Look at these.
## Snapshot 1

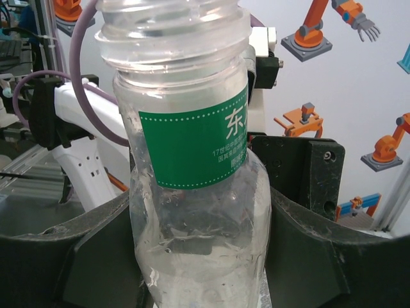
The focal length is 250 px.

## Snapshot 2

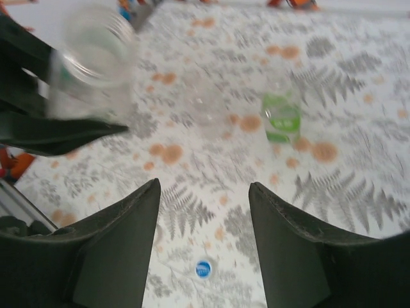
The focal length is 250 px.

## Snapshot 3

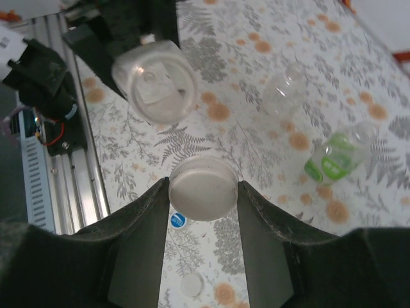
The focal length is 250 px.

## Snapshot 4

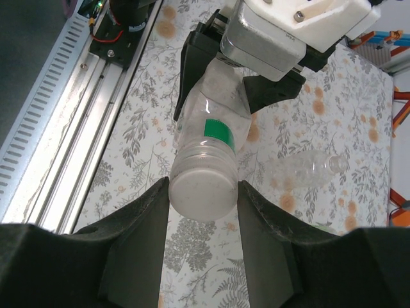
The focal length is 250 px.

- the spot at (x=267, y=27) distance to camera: 12.6 centimetres
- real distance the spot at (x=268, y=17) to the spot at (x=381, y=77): 82.2 centimetres
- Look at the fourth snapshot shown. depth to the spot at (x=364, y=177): 64.8 centimetres
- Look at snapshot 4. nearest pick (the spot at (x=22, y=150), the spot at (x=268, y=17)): the spot at (x=268, y=17)
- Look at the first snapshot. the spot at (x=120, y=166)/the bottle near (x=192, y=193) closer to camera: the bottle near (x=192, y=193)
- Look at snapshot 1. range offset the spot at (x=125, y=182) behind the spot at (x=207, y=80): 73.4 centimetres
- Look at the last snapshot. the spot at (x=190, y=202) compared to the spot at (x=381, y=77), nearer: the spot at (x=190, y=202)
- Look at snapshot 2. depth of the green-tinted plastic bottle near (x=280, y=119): 37.7 centimetres
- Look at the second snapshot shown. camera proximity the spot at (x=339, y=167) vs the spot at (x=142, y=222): the spot at (x=142, y=222)
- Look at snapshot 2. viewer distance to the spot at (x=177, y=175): 50.1 centimetres
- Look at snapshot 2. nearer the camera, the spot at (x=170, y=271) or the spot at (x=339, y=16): the spot at (x=170, y=271)
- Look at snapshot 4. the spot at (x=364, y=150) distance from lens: 66.7 centimetres
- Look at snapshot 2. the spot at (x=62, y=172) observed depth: 60.9 centimetres
